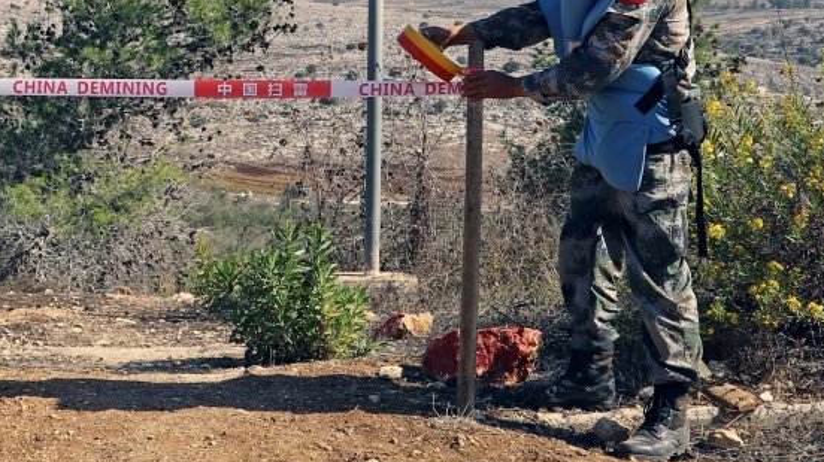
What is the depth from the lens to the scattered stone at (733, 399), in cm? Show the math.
Edges: (705, 390), (758, 407)
Real span across the line of sight: about 22.4 cm
Span in pixels = sqrt((758 - 705)^2 + (407 - 390)^2) = 56 px
Focal length: about 1410 px
Depth = focal length * real span / span in pixels = 1410 * 22.4 / 56 = 564.0 cm
